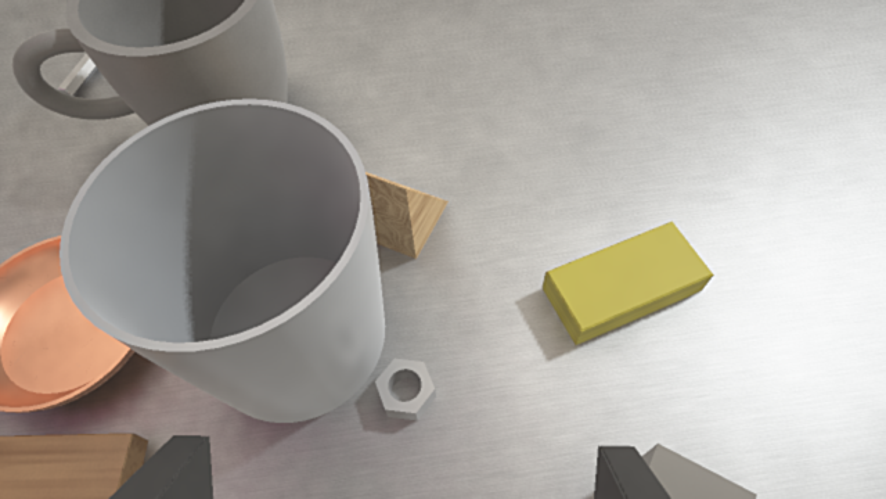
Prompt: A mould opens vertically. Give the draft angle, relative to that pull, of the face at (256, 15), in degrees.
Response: 1

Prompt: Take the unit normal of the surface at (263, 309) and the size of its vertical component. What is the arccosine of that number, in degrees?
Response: 0

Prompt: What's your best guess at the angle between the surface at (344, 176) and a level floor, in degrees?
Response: 87

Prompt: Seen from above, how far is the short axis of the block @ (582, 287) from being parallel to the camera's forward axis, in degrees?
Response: 23

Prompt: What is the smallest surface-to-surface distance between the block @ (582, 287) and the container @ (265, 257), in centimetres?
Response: 6.5

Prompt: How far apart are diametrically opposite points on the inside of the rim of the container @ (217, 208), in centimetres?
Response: 7.9

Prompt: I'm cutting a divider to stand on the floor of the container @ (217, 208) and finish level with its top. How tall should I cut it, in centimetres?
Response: 8.4

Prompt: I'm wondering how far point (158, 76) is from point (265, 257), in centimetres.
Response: 8.3

